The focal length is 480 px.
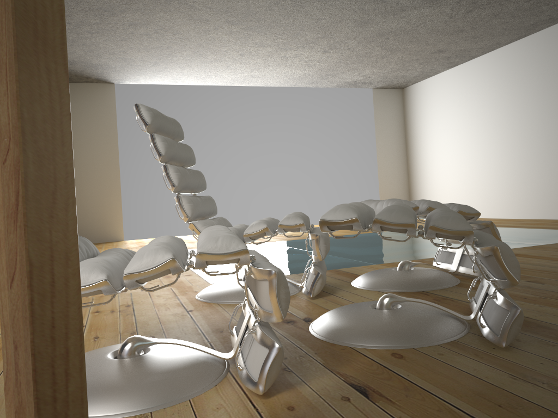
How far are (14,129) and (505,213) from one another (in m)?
7.33

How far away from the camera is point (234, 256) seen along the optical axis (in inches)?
44.2

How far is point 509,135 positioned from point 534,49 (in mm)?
1181

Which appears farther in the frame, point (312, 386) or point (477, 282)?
point (477, 282)

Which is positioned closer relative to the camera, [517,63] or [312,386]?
[312,386]

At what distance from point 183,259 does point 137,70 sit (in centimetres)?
615

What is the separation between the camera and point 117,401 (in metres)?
1.11

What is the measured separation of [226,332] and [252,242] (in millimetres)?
645

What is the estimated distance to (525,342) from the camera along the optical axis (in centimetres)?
142

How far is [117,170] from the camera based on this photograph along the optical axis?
748 cm

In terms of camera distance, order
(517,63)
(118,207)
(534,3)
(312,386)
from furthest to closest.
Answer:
(118,207) → (517,63) → (534,3) → (312,386)

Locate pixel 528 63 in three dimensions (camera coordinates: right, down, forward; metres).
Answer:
(3.34, -1.75, 6.45)

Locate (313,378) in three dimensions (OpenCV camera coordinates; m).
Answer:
(0.09, 0.47, 1.24)

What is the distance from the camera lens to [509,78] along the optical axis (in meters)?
6.78

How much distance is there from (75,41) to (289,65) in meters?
2.93

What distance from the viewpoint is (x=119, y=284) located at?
3.88 feet

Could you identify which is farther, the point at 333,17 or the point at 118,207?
the point at 118,207

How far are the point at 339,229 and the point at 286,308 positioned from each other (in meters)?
0.44

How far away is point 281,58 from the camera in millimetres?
6745

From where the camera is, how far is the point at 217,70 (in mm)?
7137

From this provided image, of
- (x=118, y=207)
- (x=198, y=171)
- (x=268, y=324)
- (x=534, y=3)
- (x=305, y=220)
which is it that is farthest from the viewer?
(x=118, y=207)

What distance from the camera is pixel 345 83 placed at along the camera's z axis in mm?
8474

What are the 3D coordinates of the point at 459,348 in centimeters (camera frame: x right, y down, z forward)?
(52, 45, 140)
